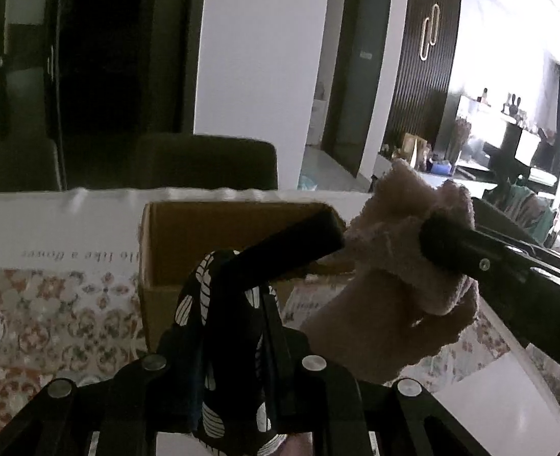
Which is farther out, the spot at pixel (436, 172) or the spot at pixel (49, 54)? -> the spot at pixel (436, 172)
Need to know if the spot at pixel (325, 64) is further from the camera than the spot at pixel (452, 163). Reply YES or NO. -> YES
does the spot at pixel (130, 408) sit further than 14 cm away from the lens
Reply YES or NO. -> NO
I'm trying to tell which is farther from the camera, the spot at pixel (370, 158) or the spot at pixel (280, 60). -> the spot at pixel (370, 158)
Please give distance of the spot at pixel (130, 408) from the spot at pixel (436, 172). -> ~295 cm
